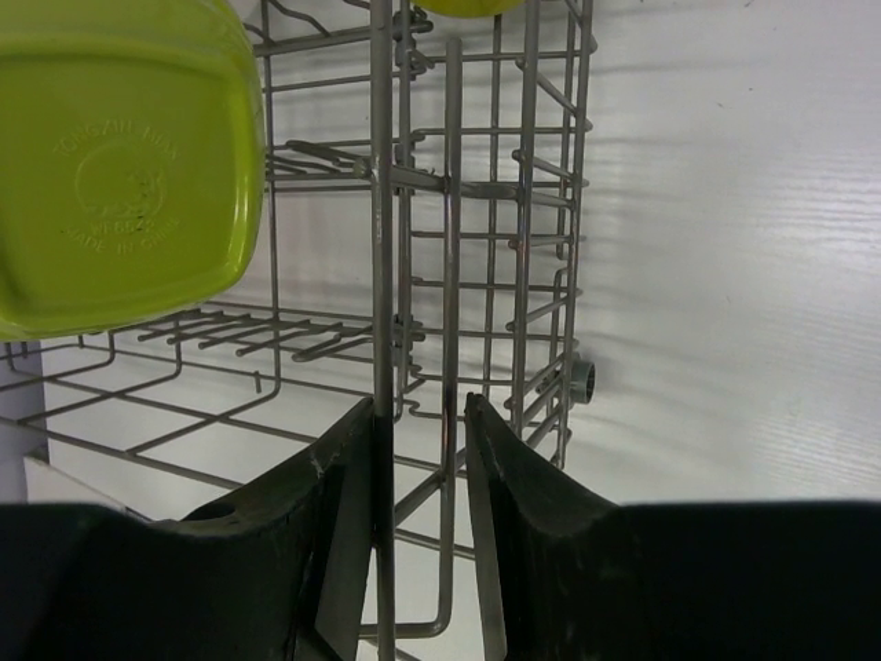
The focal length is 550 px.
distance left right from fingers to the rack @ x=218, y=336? 17.7 cm to the left, roughly.
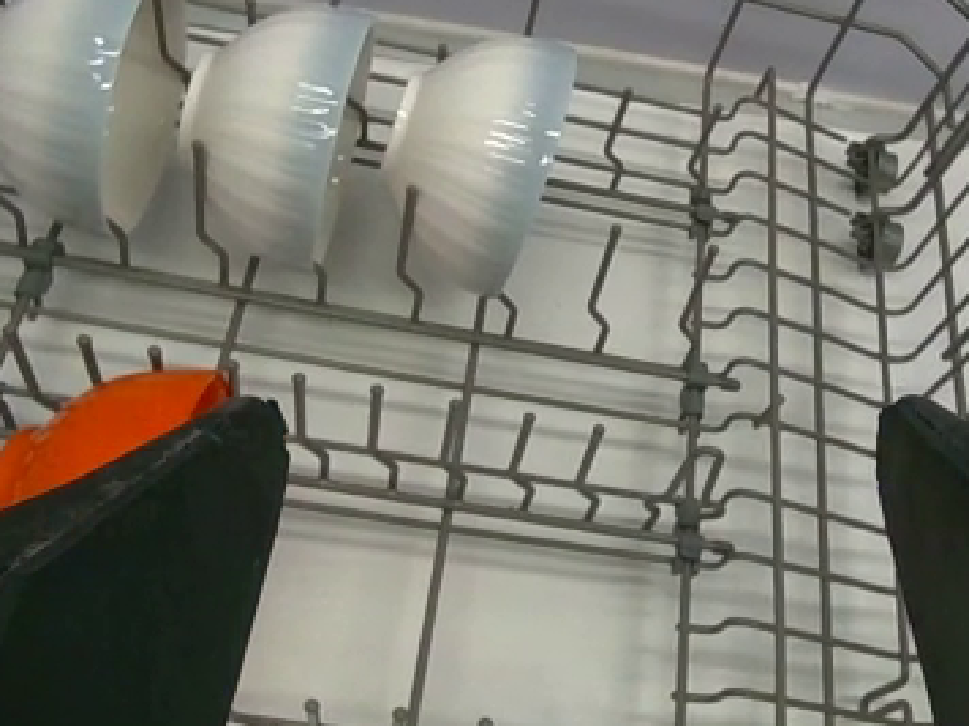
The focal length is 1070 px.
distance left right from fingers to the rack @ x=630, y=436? 1.0 cm to the right, roughly.
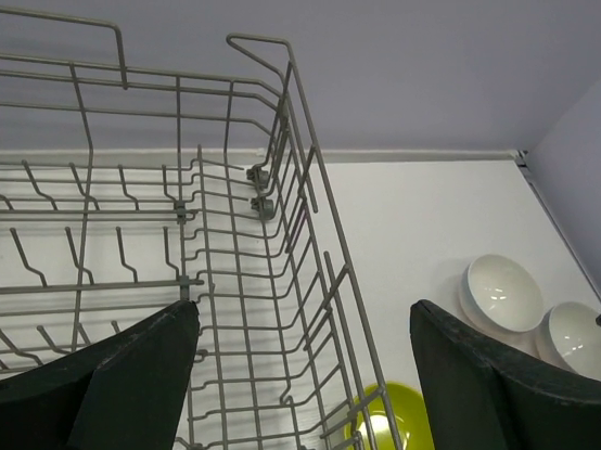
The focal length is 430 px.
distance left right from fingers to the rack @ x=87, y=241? 26.3 cm to the left, roughly.
